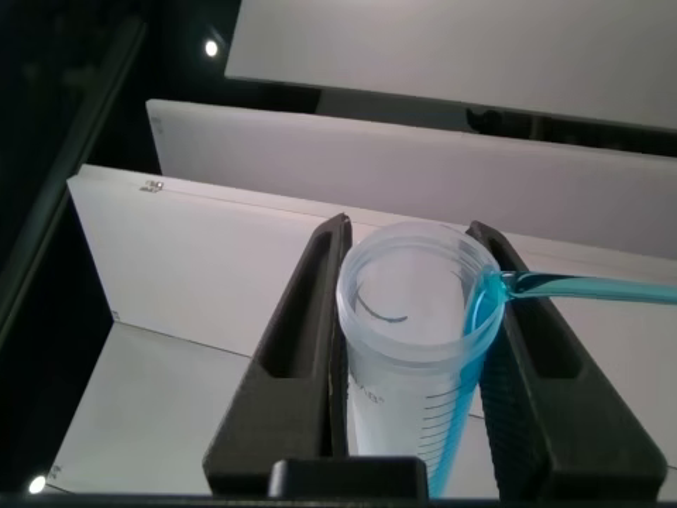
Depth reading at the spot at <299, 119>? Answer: 3.5 feet
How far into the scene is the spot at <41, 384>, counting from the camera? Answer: 10.2 feet
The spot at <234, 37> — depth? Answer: 5.2 feet
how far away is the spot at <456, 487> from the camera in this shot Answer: 3.0 feet
